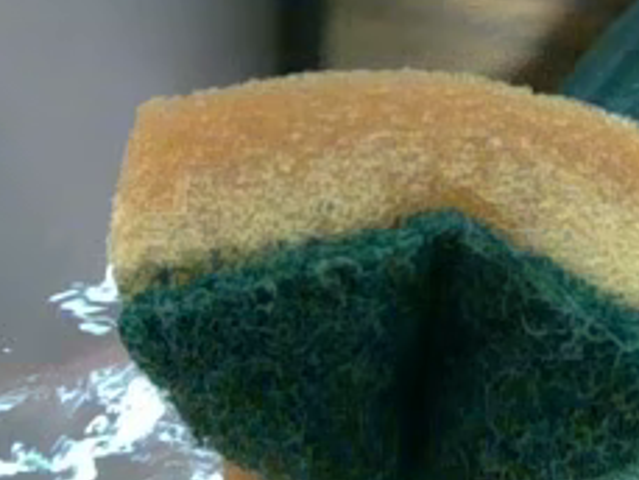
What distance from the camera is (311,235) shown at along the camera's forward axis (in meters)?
0.07

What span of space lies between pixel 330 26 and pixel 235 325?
0.16 metres

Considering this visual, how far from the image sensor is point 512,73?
225 mm

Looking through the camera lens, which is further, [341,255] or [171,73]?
[171,73]

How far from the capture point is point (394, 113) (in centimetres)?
7.5

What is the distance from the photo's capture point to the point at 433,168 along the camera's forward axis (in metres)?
0.07

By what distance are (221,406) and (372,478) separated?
0.01 m

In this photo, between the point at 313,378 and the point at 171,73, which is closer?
the point at 313,378

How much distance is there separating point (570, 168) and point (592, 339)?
14 mm

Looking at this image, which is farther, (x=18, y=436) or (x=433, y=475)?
(x=18, y=436)

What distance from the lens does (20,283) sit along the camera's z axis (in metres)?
0.22

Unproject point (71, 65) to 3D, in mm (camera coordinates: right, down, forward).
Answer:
(-57, -41, 216)

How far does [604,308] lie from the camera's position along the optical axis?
0.07m

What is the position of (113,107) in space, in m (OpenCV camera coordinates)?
(-0.048, -0.032, 0.218)

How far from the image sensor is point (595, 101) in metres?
0.22

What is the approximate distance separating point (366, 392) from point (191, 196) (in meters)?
0.02

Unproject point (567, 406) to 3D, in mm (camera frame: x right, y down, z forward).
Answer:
(20, 13, 72)

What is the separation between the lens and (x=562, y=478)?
7.7 centimetres

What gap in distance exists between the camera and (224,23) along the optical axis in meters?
0.22
